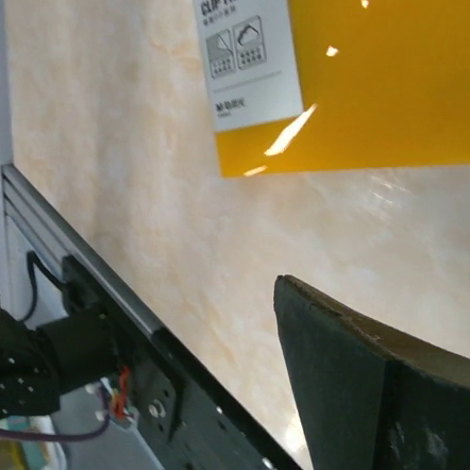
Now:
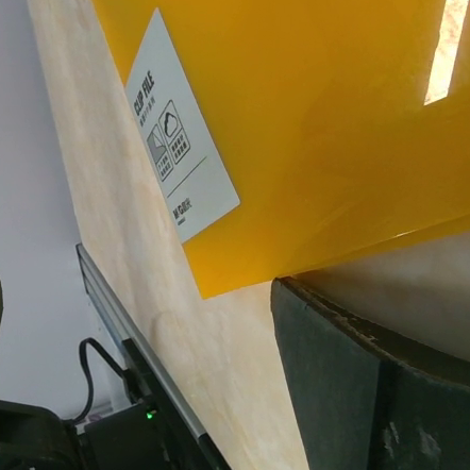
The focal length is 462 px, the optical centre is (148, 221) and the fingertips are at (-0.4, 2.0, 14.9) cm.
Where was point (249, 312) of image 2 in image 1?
[261, 212]
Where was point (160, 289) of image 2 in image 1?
[139, 203]
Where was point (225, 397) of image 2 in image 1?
[203, 288]
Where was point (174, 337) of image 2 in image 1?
[147, 245]
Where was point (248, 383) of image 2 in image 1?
[237, 272]
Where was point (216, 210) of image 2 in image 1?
[271, 114]
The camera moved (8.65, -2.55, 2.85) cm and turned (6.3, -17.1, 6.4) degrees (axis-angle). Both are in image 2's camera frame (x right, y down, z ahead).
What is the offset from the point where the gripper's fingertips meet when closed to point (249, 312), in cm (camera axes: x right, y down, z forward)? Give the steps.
In image 1: (261, 212)
Lens distortion: small
Without the rotation = (261, 212) rotated by (-6.3, 17.1, -6.4) degrees = (425, 243)
Disparity in x = 425 − 249 = 176 px
Pixels from centre = 425 − 148 = 277 px
Depth = (focal length × move right − pixels from centre × move ahead) / disparity = (462 × 8.65 − 277 × 2.85) / 176 = (3996.3 − 789.45) / 176 = 3206.85 / 176 = 18.2 cm
Right of the camera = (x − centre x) × depth / focal length = (249 − 148) × 18.2 / 462 = 4.0 cm
Down from the camera = (y − centre y) × depth / focal length = (312 − 221) × 18.2 / 462 = 3.6 cm
Offset = (right, down, depth) − fingertips = (4.0, 3.6, 18.2) − (-0.4, 2.0, 14.9) = (4.4, 1.6, 3.3) cm
Would closing now pinch that exact spot? no
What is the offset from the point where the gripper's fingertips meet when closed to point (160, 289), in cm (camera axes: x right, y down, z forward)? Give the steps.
In image 1: (139, 203)
Lens distortion: small
Without the rotation = (139, 203) rotated by (-6.3, 17.1, -6.4) degrees = (281, 248)
Disparity in x = 281 − 160 = 121 px
Pixels from centre = 281 − 148 = 133 px
Depth = (focal length × move right − pixels from centre × move ahead) / disparity = (462 × 8.65 − 133 × 2.85) / 121 = (3996.3 − 379.05) / 121 = 3617.25 / 121 = 29.9 cm
Right of the camera = (x − centre x) × depth / focal length = (160 − 148) × 29.9 / 462 = 0.8 cm
Down from the camera = (y − centre y) × depth / focal length = (289 − 221) × 29.9 / 462 = 4.4 cm
Offset = (right, down, depth) − fingertips = (0.8, 4.4, 29.9) − (-0.4, 2.0, 14.9) = (1.2, 2.4, 15.0) cm
Would closing now pinch that exact spot? no
